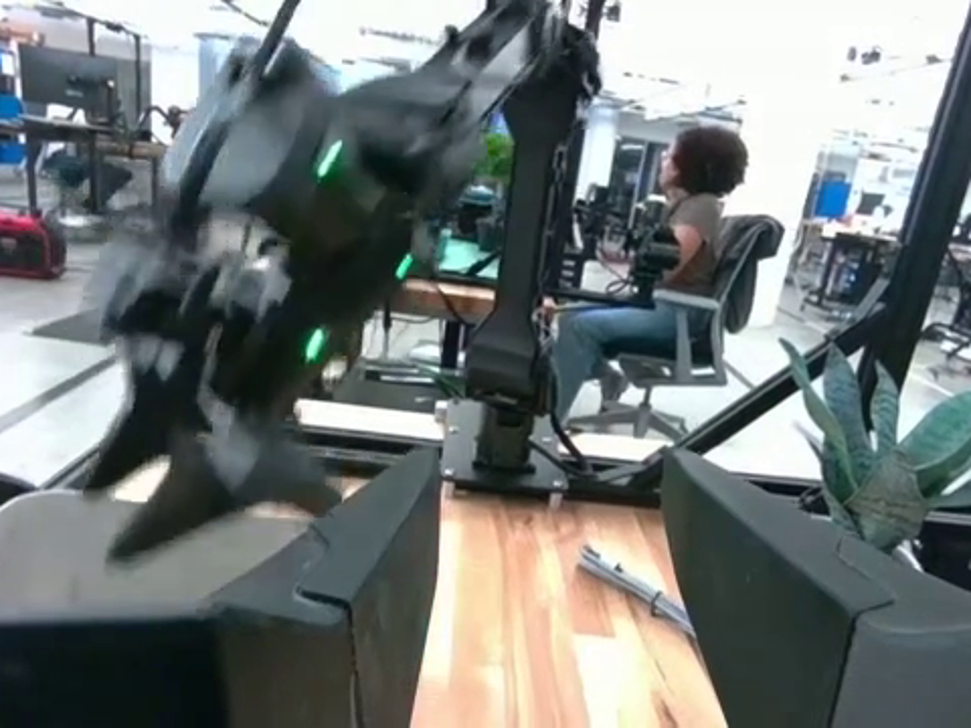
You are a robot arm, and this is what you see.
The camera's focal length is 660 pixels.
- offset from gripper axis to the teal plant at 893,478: Right by 24.9cm / down by 16.4cm
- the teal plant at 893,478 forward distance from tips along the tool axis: 29.2cm
